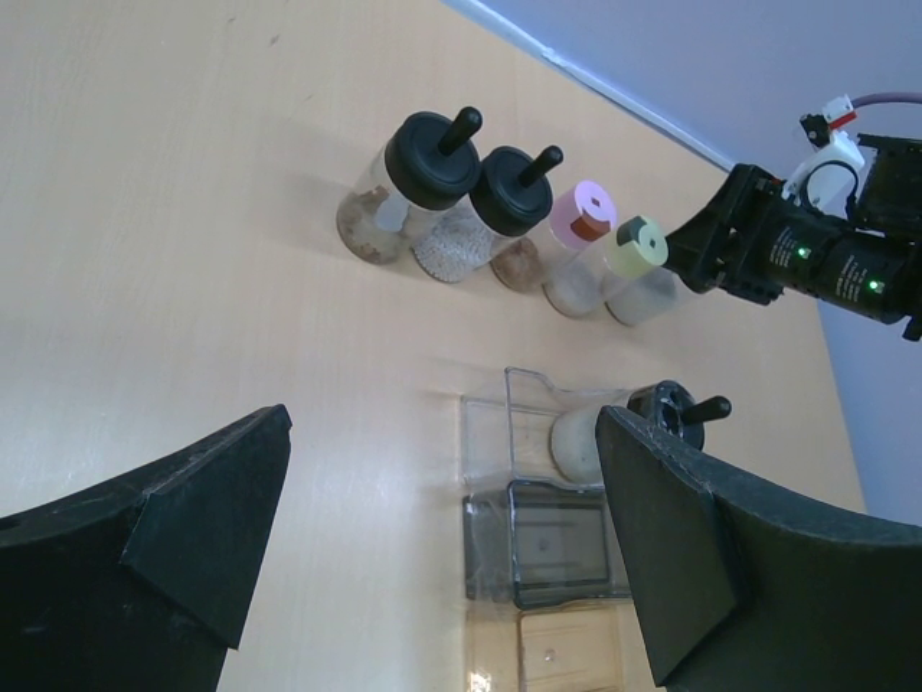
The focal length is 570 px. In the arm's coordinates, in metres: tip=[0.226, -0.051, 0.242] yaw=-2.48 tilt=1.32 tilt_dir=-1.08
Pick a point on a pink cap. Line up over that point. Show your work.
Pink cap: at (584, 215)
Spot straight below the gripper: (241, 507)
Offset right in the image ≈ 0.203 m
Offset up in the image ≈ 0.222 m
Image right, in the arm's axes = (cos(yaw), sin(yaw)) = (cos(-2.48), sin(-2.48)) = (-0.789, -0.614)
Image up, in the arm's axes = (-sin(yaw), cos(yaw)) = (0.614, -0.789)
Move = offset right * image right + offset up * image up = 0.203 * (-0.789, -0.614) + 0.222 * (0.614, -0.789) = (-0.024, -0.300) m
Target = tip + move = (0.226, -0.051) + (-0.024, -0.300) = (0.202, -0.351) m
Distance to move = sqrt((-0.024)^2 + (-0.300)^2) = 0.301 m
Lined up already (within 0.02 m)? 0.301 >= 0.02, so no
